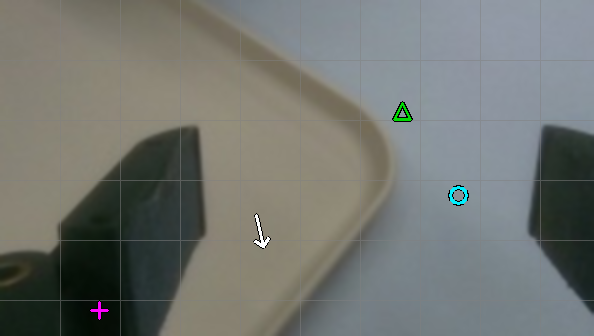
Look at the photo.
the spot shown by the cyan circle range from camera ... 20.6 centimetres
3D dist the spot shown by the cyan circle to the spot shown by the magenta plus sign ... 16.2 centimetres
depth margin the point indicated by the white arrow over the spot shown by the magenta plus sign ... 10.7 centimetres
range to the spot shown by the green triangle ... 22.9 centimetres
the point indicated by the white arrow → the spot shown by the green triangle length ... 9.2 centimetres
